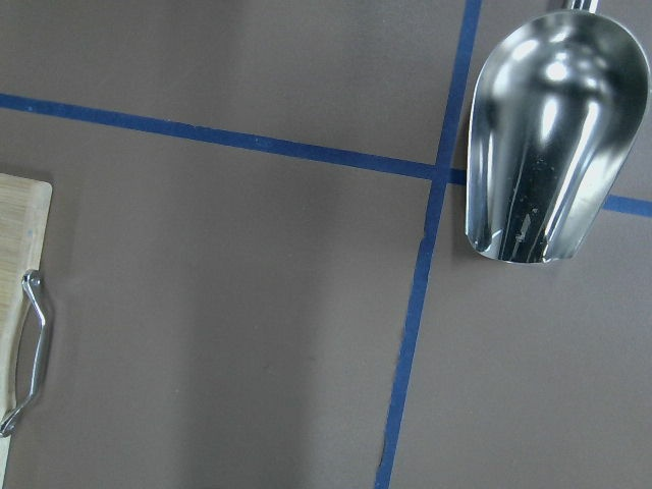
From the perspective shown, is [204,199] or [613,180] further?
[204,199]

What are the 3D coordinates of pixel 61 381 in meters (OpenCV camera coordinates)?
(-0.189, 0.099, 0.334)

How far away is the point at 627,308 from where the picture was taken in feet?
1.01

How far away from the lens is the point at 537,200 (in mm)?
285

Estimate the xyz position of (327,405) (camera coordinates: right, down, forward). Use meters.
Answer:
(0.000, 0.112, 0.323)

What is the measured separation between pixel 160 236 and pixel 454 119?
215mm

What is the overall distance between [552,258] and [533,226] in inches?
0.93

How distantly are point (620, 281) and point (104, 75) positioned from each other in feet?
1.23

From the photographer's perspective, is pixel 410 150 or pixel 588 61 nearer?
pixel 588 61

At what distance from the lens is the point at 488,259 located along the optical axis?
0.31 meters

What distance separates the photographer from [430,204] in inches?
12.35

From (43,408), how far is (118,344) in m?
0.07

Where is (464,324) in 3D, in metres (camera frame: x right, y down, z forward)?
(0.091, 0.055, 0.315)

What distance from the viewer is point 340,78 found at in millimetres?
314

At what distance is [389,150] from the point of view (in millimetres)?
314

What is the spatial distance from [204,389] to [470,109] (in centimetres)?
26.2

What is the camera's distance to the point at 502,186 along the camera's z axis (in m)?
0.29

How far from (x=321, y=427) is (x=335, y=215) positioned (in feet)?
0.48

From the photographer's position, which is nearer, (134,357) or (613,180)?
(613,180)

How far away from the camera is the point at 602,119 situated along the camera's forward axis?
27.0 cm

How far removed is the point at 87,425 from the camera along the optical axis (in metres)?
0.34
